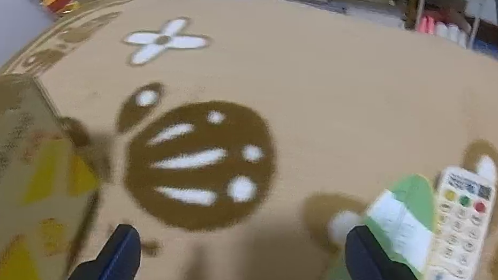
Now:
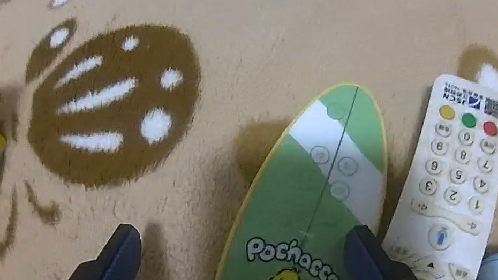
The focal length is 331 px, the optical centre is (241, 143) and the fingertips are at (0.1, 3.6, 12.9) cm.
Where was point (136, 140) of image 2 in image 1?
[226, 198]
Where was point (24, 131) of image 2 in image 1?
[119, 177]
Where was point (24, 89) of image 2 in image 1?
[116, 139]
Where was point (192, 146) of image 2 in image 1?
[271, 207]
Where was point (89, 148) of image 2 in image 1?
[184, 199]
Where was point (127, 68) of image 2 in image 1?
[215, 138]
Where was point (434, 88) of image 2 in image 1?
[442, 176]
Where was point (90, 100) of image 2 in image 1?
[182, 161]
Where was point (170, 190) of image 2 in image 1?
[254, 238]
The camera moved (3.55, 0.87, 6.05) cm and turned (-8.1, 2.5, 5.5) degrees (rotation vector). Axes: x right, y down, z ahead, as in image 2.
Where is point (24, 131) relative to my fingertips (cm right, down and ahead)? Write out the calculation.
In image 1: (119, 177)
Lens distortion: too large to triangulate
Depth ≈ 17.6 cm
Right of the camera ≈ -13.7 cm
Down from the camera ≈ -0.7 cm
Offset = (right, down, depth) − fingertips = (-13.7, -0.7, 17.6) − (0.1, 3.6, 12.9) = (-13.8, -4.3, 4.7) cm
If I closed now, would that point be between the fingertips? no
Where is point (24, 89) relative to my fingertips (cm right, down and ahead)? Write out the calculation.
In image 1: (116, 139)
Lens distortion: too large to triangulate
Depth ≈ 19.3 cm
Right of the camera ≈ -15.1 cm
Down from the camera ≈ -3.8 cm
Offset = (right, down, depth) − fingertips = (-15.1, -3.8, 19.3) − (0.1, 3.6, 12.9) = (-15.2, -7.4, 6.4) cm
If I closed now, would that point be between the fingertips? no
